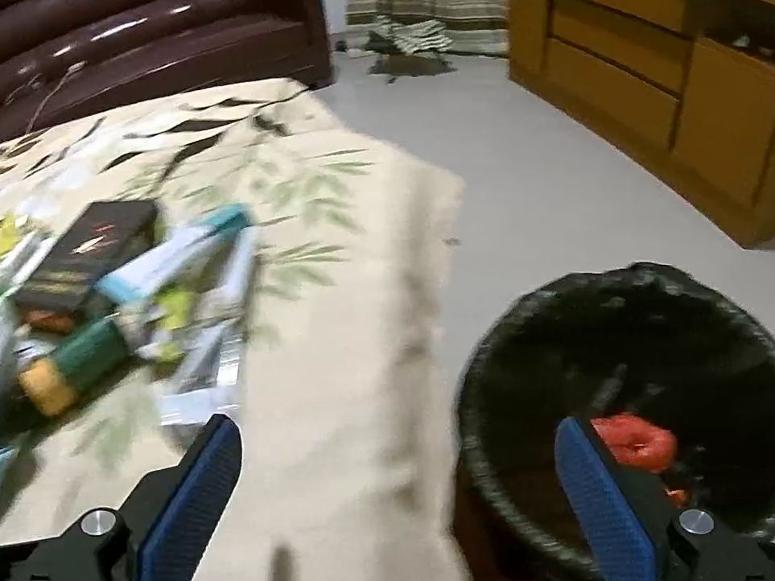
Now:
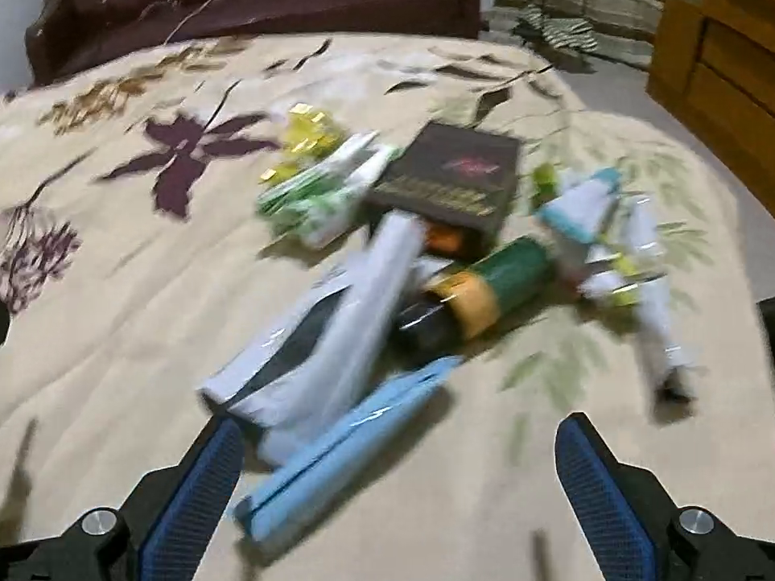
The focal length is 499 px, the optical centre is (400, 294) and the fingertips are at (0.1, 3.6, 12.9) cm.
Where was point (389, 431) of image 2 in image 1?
out of view
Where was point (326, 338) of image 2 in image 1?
out of view
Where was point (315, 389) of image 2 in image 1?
out of view
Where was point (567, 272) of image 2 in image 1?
[131, 336]
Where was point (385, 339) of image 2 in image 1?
out of view
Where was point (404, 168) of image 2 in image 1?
[47, 260]
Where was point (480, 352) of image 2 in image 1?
[70, 421]
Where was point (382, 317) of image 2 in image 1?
out of view
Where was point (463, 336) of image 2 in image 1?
[45, 413]
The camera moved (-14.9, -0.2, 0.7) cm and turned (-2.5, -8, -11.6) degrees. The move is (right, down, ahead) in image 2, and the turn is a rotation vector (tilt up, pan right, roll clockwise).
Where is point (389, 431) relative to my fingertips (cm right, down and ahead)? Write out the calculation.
In image 1: out of view, so can't triangulate
Depth by eye ≈ 14.3 cm
Right of the camera ≈ -0.3 cm
Down from the camera ≈ 4.1 cm
From the fingertips = (right, down, depth) − fingertips = (-0.3, 4.1, 14.3) − (0.1, 3.6, 12.9) = (-0.4, 0.5, 1.4) cm
Between the fingers? maybe
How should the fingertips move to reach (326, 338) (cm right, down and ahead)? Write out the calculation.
In image 1: out of view, so can't triangulate
Depth by eye ≈ 15.3 cm
Right of the camera = (x − centre x) × depth / focal length = (326 − 400) × 15.3 / 499 = -2.3 cm
Down from the camera = (y − centre y) × depth / focal length = (338 − 294) × 15.3 / 499 = 1.3 cm
From the fingertips = (right, down, depth) − fingertips = (-2.3, 1.3, 15.3) − (0.1, 3.6, 12.9) = (-2.4, -2.3, 2.4) cm
Between the fingers? no
